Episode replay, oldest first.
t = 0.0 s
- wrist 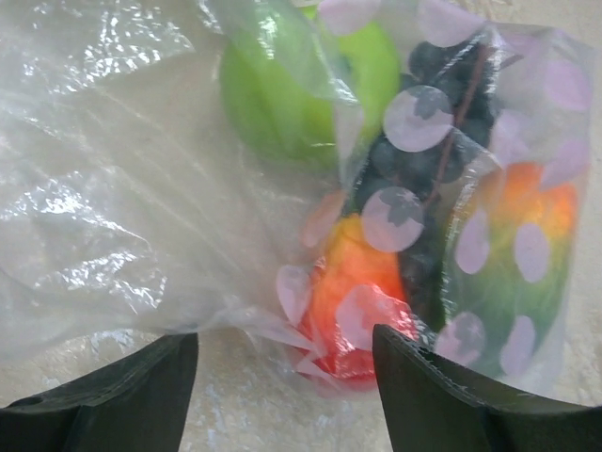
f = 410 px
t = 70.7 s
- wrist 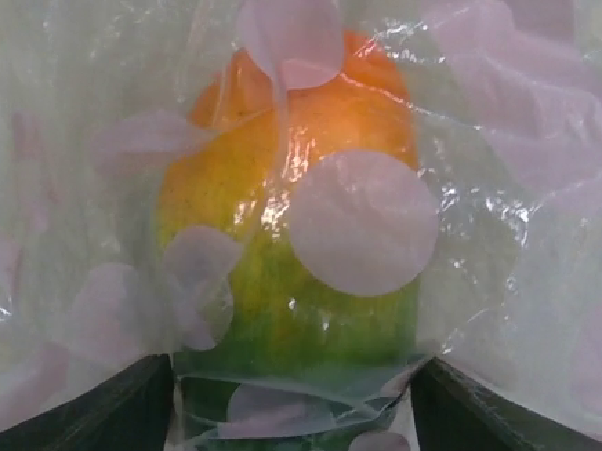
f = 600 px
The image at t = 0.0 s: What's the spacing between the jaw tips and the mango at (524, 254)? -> Roughly 0.106 m.
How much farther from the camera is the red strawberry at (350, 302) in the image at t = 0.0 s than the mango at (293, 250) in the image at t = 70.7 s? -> 0.045 m.
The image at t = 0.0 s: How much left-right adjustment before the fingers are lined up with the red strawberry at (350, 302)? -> Right: 0.026 m.
